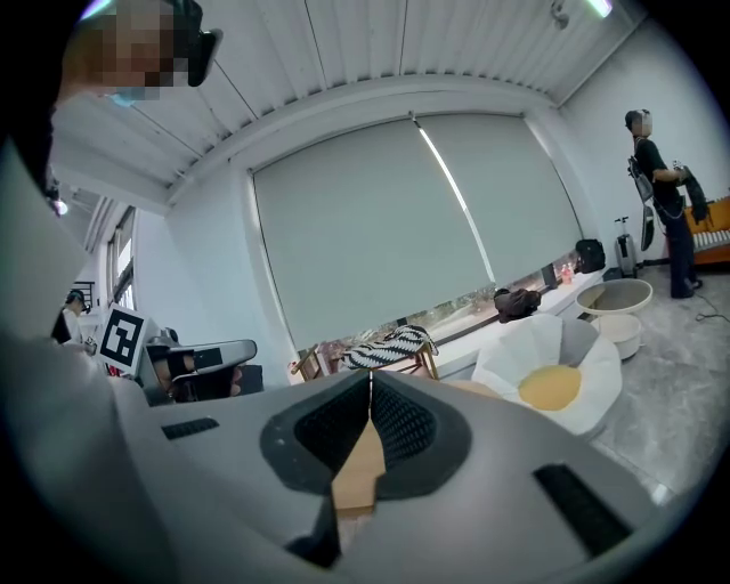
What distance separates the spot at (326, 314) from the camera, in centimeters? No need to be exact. 134
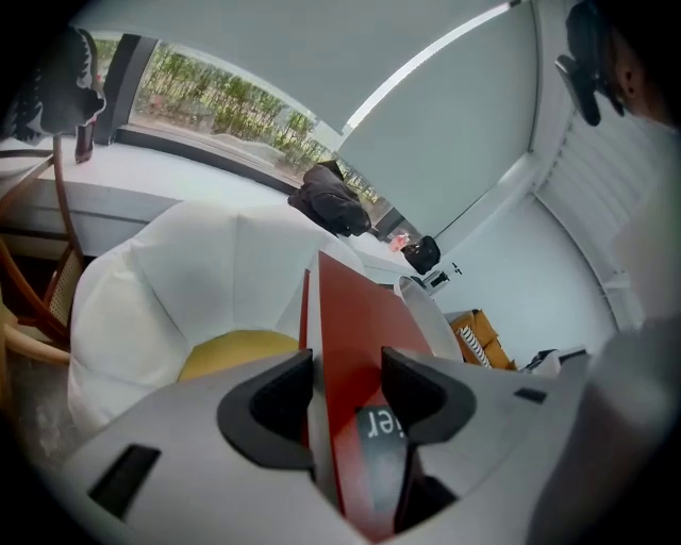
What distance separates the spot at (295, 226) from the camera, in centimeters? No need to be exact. 43
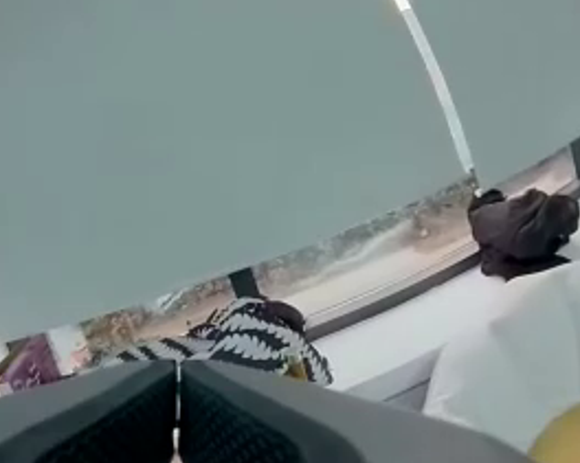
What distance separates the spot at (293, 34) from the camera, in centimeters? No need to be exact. 96
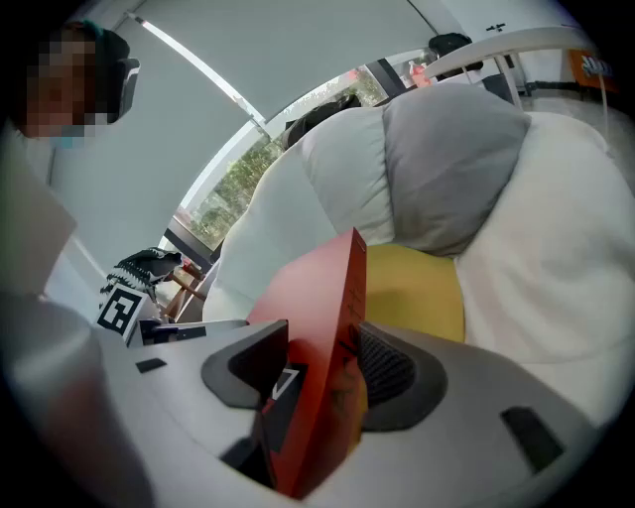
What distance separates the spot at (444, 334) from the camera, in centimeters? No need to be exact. 13
